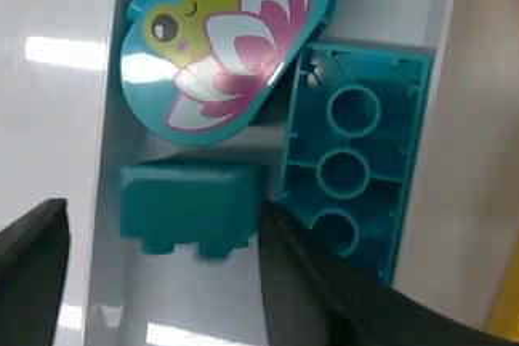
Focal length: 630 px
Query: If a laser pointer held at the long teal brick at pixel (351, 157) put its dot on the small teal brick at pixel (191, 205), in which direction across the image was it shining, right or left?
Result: left
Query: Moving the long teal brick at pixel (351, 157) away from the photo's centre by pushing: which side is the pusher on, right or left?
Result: left
